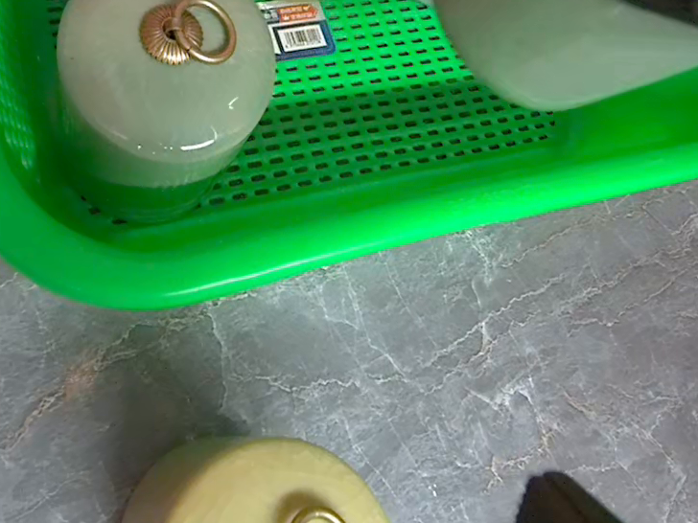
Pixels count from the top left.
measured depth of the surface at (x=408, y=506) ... 317 millimeters.
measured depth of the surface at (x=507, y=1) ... 185 millimeters.
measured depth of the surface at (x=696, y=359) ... 408 millimeters.
